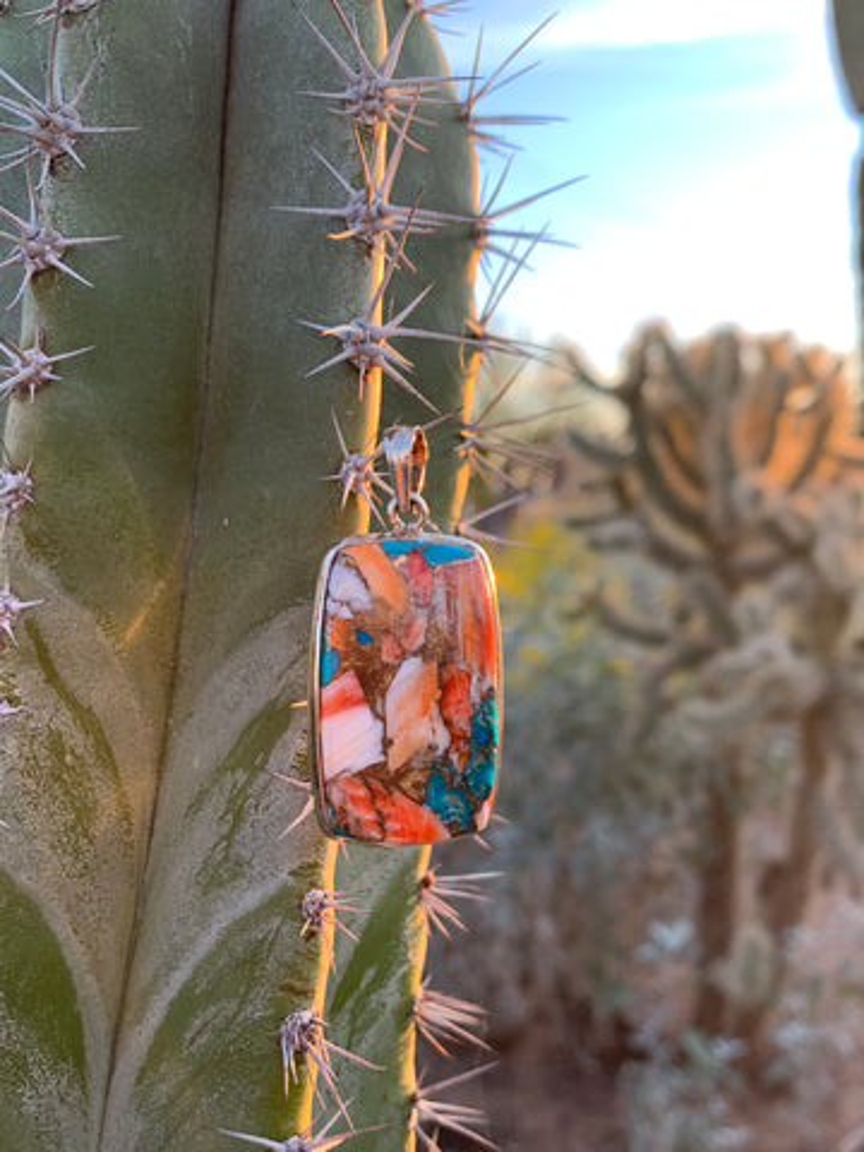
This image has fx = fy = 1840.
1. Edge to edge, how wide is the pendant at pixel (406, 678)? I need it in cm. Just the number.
2.1
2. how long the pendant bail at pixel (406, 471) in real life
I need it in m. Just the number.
0.011
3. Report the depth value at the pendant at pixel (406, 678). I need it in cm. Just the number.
21.1
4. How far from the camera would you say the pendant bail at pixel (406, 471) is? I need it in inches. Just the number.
8.2
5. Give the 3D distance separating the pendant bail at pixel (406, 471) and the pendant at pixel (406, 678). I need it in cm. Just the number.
2.4
